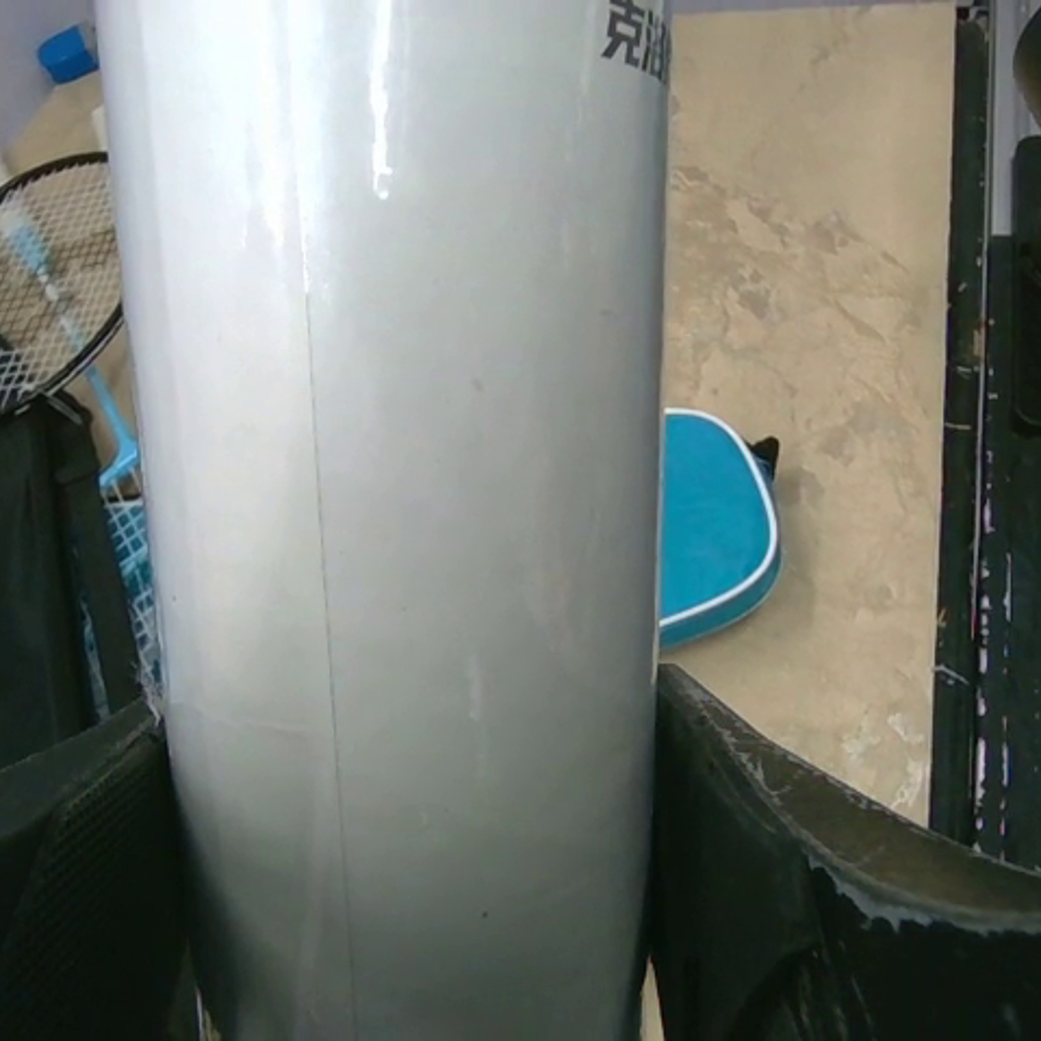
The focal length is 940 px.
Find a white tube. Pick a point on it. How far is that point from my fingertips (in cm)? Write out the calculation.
Where the fingertips would meet: at (448, 687), depth ~ 14.8 cm
White tube: at (391, 152), depth ~ 8.0 cm
Ahead = object depth - fingertip depth = 8.0 - 14.8 = -6.8 cm
Right of the fingertips ~ -0.1 cm
Down from the fingertips ~ -5.8 cm
Distance = sqrt(ahead**2 + right**2 + down**2) = sqrt((-6.8)**2 + (-0.1)**2 + (-5.8)**2) = 8.9 cm
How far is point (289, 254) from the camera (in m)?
0.083
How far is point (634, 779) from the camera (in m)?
0.106
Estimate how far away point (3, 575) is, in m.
0.469
